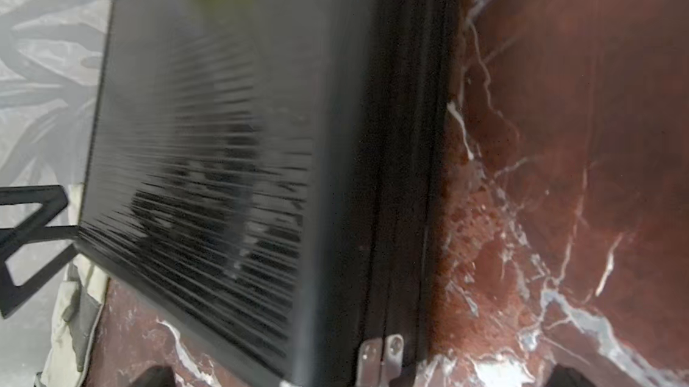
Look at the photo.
> Relative to the TCP, is the black case at <262, 213> off to the right?
A) Yes B) No
B) No
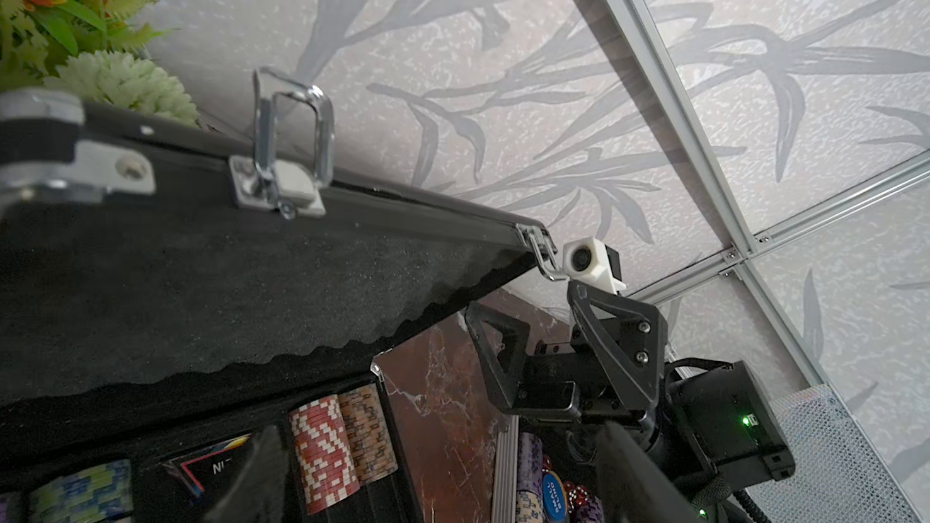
> Relative to the TCP, is the black case at <38, 382> off to the right?
A) No B) Yes
A) No
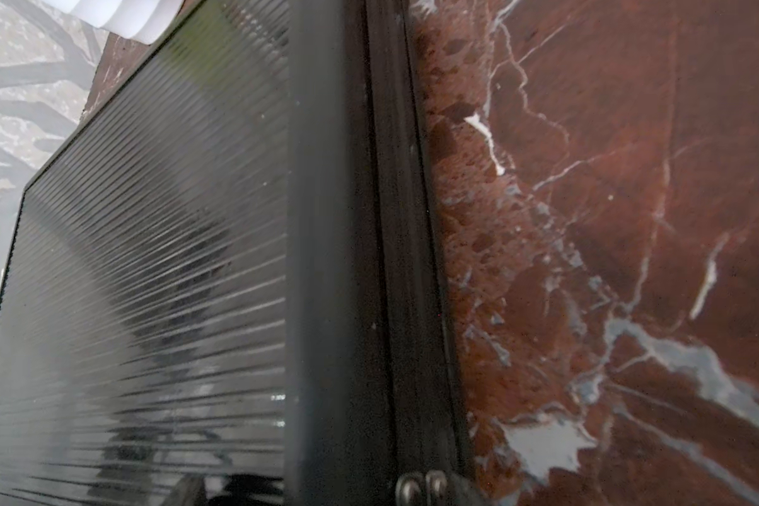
> Relative to the TCP, is the black case at <222, 334> off to the right?
A) No B) Yes
A) No
